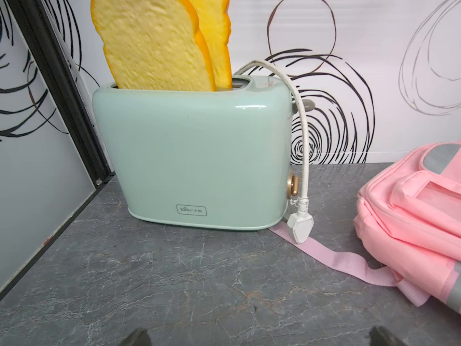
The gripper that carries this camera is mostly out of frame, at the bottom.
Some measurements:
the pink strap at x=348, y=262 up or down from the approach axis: down
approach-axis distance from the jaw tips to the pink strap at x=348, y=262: 15.0 cm
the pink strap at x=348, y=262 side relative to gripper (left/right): right
